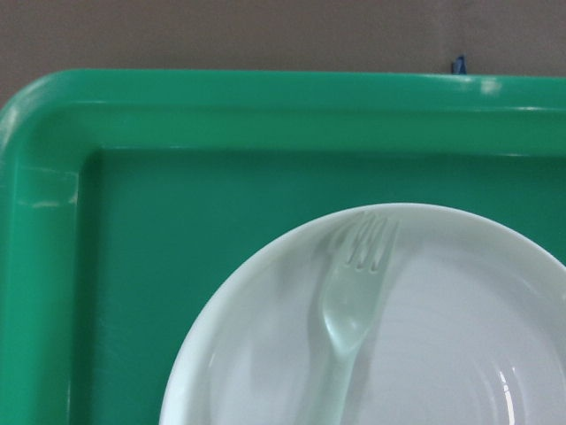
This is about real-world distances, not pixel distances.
- Measure pixel (253, 81) to pixel (7, 68), straight line.
- 12.0 centimetres
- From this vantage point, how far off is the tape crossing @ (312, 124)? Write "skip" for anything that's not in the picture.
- skip
- Say the depth of the fork @ (353, 305). Write "skip" for anything that's not in the picture.
- 17.2 centimetres
